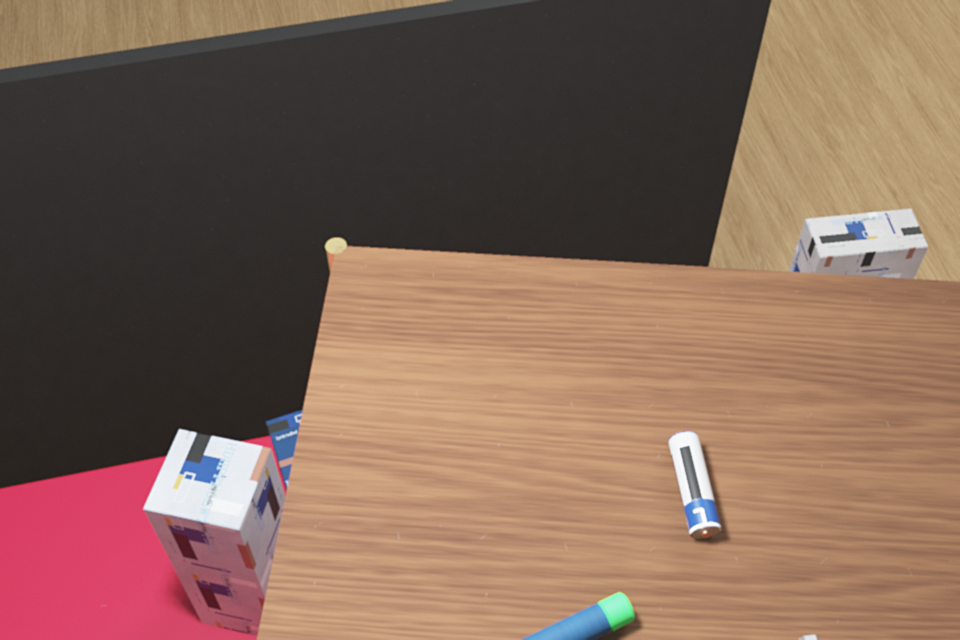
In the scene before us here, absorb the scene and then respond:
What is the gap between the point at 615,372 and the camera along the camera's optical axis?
594 millimetres

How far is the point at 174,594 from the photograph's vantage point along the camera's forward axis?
0.93 metres

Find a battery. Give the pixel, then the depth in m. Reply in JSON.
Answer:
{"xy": [694, 485], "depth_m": 0.540}

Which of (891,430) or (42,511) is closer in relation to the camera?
(891,430)

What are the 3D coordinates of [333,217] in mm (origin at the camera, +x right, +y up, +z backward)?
(-166, 116, -1326)

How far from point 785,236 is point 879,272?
1.36 meters

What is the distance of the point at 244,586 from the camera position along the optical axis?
2.725 ft

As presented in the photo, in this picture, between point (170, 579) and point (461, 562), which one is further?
point (170, 579)

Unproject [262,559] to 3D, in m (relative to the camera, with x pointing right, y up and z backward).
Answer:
(-0.152, -0.167, -0.815)

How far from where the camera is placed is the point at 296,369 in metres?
1.54

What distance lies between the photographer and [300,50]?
1129 millimetres

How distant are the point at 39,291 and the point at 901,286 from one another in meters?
1.00

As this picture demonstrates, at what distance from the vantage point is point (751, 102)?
248.2 centimetres

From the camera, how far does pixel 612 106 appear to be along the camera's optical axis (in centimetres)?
128.5

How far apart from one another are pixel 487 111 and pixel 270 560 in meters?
0.59

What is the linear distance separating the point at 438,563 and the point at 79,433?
1.14 metres

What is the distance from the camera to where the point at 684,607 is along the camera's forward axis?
519 mm

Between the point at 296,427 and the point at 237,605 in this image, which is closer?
the point at 237,605
